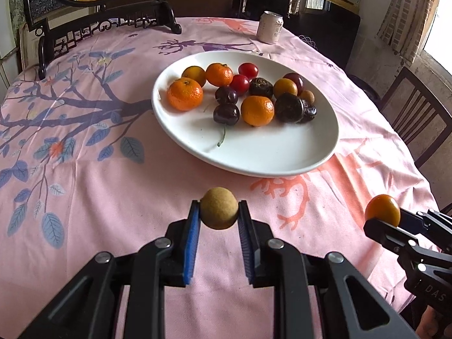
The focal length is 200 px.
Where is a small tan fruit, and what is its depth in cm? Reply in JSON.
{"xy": [218, 204], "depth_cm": 11.0}
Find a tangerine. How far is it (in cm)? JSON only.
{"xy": [184, 93], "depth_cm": 22.5}
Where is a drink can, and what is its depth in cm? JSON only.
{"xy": [271, 22], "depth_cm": 43.3}
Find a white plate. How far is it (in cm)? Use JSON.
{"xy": [274, 150], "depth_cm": 22.8}
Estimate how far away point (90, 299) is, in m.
0.039
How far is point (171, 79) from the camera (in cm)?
26.0
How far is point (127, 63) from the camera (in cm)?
32.2
